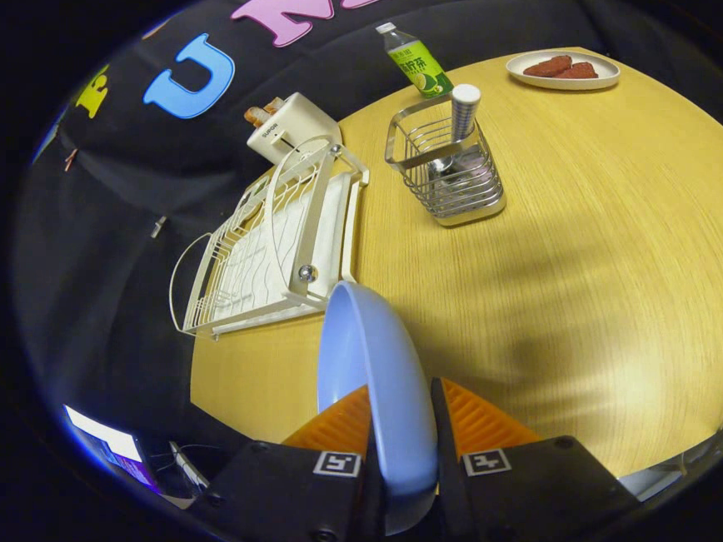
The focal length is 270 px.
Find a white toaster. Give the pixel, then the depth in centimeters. (288, 125), 39.1 cm
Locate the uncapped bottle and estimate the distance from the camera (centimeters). This photo doesn't show any uncapped bottle.
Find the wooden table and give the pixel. (621, 255)
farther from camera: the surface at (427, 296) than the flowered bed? This image doesn't seem to have a flowered bed in it.
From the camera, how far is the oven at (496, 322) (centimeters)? This image doesn't seem to have an oven in it.
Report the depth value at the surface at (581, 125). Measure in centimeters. roughly 18.0 cm
